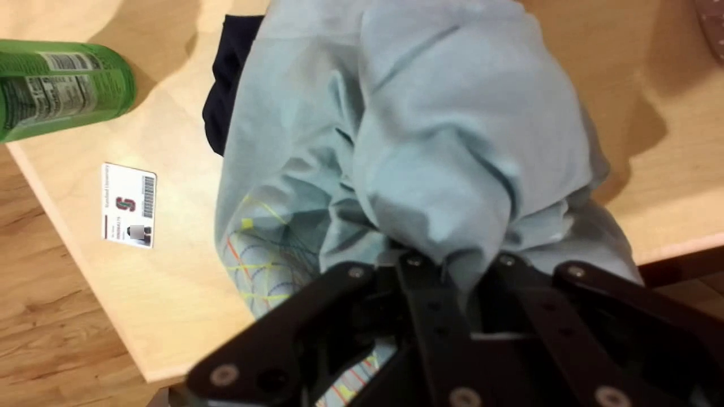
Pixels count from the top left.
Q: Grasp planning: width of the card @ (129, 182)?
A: 5.5 centimeters.
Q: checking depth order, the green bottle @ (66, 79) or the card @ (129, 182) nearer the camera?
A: The green bottle.
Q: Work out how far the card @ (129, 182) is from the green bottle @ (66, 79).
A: 12.1 centimeters.
